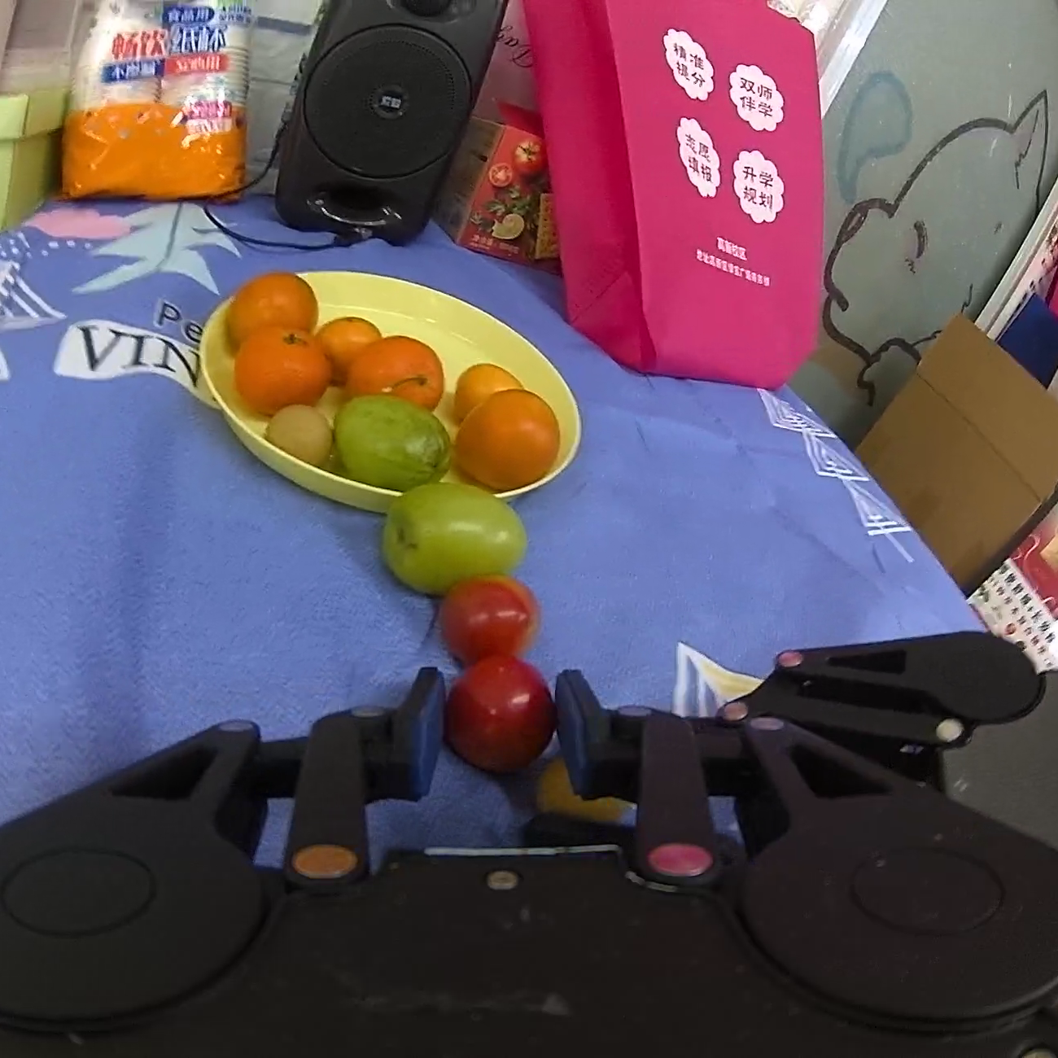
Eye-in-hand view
Query: When handing tools across in bottom-to-top image order, which of the green fruit at column 447, row 534 or the red fruit at column 501, row 706 passes over first?
Result: The red fruit.
Query: Does the black speaker at column 393, row 75 fall short of being as close to the camera as the red fruit at column 501, row 706?
Result: Yes.
